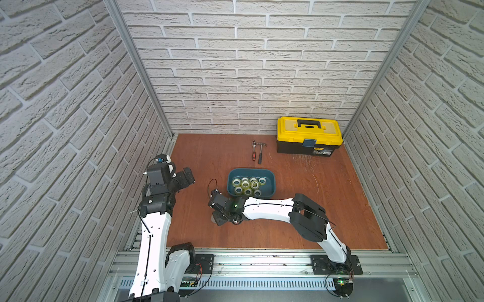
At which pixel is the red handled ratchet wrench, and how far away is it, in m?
(254, 143), 1.167 m
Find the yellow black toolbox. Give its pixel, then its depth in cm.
(319, 137), 100.4 cm
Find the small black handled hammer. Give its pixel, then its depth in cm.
(262, 144), 117.3 cm
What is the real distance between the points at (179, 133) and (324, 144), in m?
0.94
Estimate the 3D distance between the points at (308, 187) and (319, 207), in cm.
45.8
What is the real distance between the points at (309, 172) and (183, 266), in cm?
76.9
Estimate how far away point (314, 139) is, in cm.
100.1
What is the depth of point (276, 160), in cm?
110.7
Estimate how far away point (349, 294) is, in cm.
70.2
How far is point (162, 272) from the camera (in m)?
0.42
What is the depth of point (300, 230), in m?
0.52
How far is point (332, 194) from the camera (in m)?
0.96
